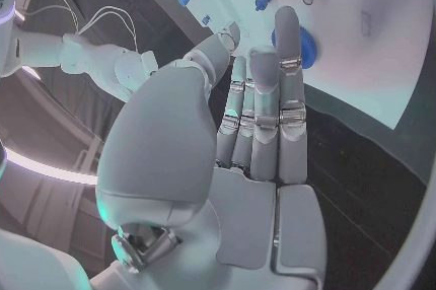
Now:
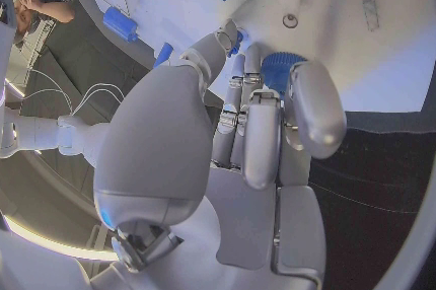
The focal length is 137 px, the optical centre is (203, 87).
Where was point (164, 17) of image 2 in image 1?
out of view
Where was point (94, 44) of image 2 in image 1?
out of view
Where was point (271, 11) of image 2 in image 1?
out of view
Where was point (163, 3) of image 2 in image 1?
out of view
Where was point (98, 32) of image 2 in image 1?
out of view
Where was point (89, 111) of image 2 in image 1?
[90, 35]
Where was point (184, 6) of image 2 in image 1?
out of view
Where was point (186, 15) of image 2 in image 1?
out of view
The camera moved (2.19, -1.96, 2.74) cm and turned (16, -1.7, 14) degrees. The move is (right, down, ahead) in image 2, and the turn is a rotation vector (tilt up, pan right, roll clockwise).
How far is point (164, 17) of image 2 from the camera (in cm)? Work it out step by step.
Same point in image 1: out of view, so can't triangulate
Estimated depth ≈ 16.2 cm
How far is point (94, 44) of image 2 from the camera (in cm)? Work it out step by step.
Same point in image 1: out of view, so can't triangulate
Estimated depth ≈ 113.6 cm
